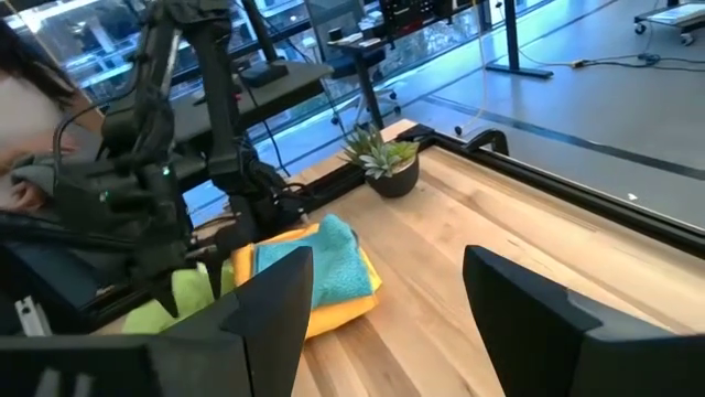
Input: how far away is the spot at [36, 156] from the camera in this shot
Report lengths in centimetres.
Output: around 102.5 cm
Input: How far does the spot at [301, 126] lie from the point of view of this shot in centimetres?
Output: around 348.2 cm
Input: How far apart are the spot at [356, 360] and the spot at [232, 202] in real space, point to point in centimetres?
Output: around 40.3 cm
Input: In terms of distance from the camera, by what margin does the spot at [597, 56] exceed the spot at [356, 360] in centimetres?
Output: around 245.2 cm
Input: Depth estimate for the spot at [668, 325], please. Report lengths in centimetres.
Output: around 33.1 cm
Input: In this picture, how far from the camera is the spot at [575, 309] in centimetres?
Output: around 6.5 cm
Input: The spot at [232, 202] is how far from the camera in centimetres?
Output: around 67.6 cm
